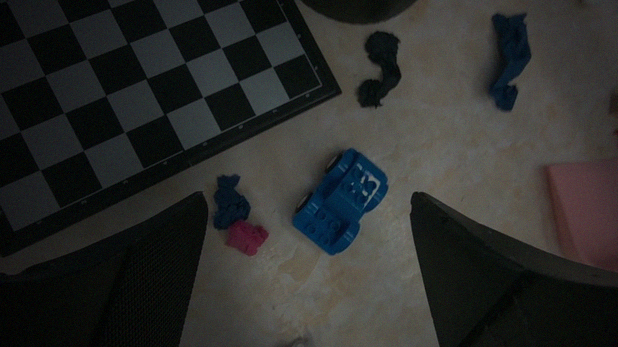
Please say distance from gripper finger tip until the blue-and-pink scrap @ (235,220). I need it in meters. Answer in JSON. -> {"estimate_m": 0.190}
